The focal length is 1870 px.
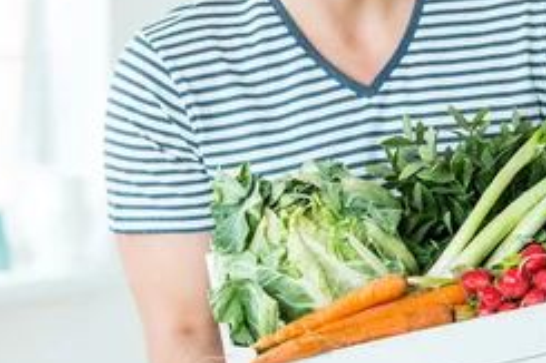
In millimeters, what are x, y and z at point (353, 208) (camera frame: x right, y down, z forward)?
(69, 23, 1622)

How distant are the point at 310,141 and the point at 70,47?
2650mm

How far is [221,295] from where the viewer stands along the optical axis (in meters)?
1.60

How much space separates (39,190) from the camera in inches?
165

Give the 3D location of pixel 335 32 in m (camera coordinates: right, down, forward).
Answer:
(0.06, -0.15, 1.82)

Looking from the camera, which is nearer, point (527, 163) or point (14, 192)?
point (527, 163)

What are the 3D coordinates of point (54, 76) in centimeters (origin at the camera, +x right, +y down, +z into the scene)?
(-50, -24, 437)

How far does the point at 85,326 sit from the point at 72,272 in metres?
0.15

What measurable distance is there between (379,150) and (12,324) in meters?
2.35

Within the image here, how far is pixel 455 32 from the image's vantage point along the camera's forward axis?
181 centimetres

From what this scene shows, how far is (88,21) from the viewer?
4358mm

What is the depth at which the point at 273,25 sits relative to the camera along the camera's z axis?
183 centimetres

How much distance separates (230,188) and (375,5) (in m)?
0.28

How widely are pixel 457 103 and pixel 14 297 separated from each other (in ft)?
7.61

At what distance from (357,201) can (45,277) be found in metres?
2.58

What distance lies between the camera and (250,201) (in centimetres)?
163

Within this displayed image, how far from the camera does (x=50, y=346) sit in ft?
13.6

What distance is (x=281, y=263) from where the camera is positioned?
1605mm

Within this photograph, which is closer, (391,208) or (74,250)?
(391,208)

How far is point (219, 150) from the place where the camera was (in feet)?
5.90
